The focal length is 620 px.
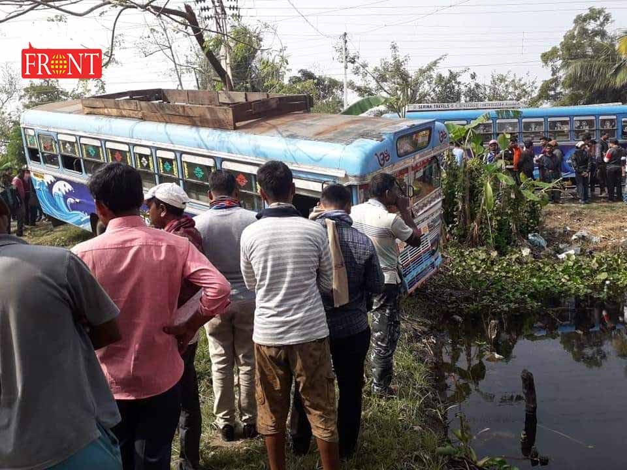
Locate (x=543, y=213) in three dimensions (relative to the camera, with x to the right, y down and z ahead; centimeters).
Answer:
(455, -42, 1233)

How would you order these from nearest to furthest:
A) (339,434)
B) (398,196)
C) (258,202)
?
(339,434) < (398,196) < (258,202)

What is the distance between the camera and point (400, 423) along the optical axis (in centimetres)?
477

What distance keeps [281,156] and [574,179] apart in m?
11.8

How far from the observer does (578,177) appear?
13883 millimetres

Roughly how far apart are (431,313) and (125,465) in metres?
5.48

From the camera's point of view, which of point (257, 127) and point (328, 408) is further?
point (257, 127)

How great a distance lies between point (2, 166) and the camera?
17.3 meters

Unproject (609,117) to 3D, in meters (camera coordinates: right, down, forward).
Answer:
(7.57, -3.00, 15.91)

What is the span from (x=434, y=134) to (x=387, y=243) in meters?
3.24

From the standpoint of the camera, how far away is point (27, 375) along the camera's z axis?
6.58 ft

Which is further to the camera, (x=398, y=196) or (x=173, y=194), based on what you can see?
(x=398, y=196)

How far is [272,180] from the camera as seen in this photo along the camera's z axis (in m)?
3.41

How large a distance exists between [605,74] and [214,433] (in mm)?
26764

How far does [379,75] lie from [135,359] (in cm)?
3174

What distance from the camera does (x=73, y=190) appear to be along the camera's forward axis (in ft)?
36.0

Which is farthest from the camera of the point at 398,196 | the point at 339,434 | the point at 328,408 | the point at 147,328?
the point at 398,196

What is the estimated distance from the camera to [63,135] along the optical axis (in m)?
10.7

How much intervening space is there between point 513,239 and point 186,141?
5145mm

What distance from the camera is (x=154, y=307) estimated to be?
2.74 meters

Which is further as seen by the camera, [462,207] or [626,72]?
[626,72]

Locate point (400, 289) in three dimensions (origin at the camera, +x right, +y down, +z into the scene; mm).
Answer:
(697, 439, 5016)

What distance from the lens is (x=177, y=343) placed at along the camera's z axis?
292 cm
